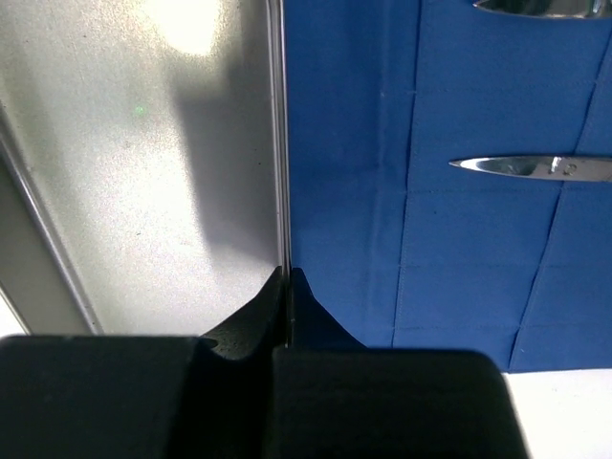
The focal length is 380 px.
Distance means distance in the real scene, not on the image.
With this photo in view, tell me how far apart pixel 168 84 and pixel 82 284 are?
0.369ft

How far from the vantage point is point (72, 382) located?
3.2 centimetres

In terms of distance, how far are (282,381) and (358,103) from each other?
0.418 feet

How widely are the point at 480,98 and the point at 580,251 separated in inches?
3.73

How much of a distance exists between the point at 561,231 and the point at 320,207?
0.111 metres

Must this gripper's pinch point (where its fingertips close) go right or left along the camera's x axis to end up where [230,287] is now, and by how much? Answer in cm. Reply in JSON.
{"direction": "left", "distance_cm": 3.0}

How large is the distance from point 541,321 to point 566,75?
0.417 feet

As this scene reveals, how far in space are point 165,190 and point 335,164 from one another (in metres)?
0.071

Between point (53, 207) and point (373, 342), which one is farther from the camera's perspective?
point (373, 342)

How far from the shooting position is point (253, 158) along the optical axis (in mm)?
148

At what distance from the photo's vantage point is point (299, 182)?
0.159 metres

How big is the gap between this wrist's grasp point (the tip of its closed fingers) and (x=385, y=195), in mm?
54

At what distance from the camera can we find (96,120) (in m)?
0.141

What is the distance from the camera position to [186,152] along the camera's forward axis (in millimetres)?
147

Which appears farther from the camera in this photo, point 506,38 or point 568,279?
point 568,279

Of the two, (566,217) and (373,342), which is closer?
(566,217)

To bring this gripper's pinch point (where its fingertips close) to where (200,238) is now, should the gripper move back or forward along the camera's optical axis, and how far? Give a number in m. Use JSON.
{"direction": "forward", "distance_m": 0.020}

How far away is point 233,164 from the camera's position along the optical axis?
15.0 centimetres

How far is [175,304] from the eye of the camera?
191mm

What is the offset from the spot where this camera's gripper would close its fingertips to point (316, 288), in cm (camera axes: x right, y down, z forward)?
(1.2, 1.1, 4.0)

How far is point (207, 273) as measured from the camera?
7.09 inches

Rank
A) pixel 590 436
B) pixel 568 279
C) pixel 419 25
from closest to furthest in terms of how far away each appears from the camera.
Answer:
pixel 419 25 < pixel 568 279 < pixel 590 436

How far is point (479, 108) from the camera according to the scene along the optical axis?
0.142m

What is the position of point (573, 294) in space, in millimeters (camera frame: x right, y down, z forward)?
(137, 32, 188)

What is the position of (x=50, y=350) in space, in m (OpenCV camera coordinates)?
(-0.023, 0.011, 0.034)

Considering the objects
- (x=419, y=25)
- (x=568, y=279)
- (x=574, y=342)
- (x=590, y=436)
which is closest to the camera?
(x=419, y=25)

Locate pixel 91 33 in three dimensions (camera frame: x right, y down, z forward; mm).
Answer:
(-73, -67, 126)
